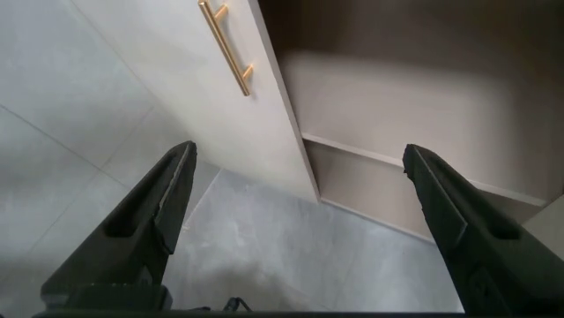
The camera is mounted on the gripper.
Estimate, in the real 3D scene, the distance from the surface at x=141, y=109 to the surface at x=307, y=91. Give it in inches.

16.7in.

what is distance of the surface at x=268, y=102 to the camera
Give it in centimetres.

48.6cm.

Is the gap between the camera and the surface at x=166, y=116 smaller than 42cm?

No.

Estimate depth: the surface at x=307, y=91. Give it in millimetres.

605mm.

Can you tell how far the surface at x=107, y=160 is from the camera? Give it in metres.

0.700m.

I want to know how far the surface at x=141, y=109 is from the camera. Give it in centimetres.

72.4cm.

